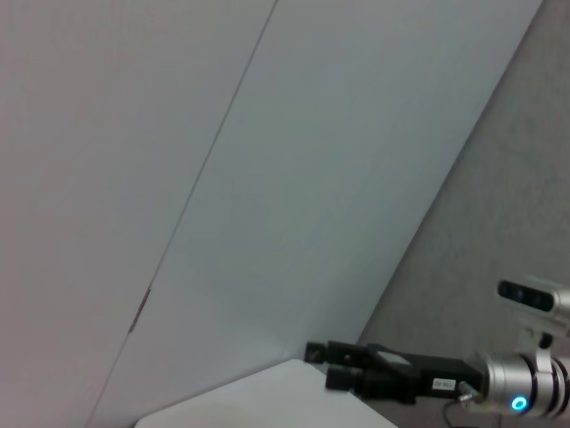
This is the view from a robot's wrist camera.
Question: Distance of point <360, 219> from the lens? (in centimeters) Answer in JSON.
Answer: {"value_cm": 87.5}

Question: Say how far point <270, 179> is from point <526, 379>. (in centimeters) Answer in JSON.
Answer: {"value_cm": 31.4}

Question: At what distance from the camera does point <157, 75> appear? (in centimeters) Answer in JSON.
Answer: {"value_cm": 40.0}

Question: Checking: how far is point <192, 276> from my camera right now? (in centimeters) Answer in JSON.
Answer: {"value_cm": 56.1}

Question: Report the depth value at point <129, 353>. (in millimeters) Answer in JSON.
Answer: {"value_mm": 536}

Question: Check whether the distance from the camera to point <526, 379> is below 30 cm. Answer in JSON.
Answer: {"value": false}

